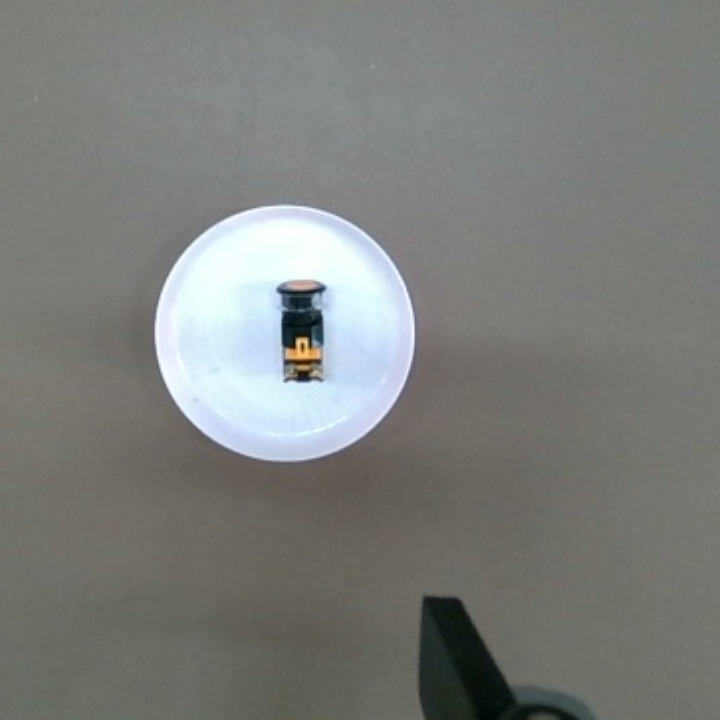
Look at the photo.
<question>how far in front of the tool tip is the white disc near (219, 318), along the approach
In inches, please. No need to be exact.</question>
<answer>The approach depth from the fingertips to the white disc near (219, 318) is about 16in.</answer>
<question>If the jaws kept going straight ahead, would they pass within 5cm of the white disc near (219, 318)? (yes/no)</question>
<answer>Yes</answer>
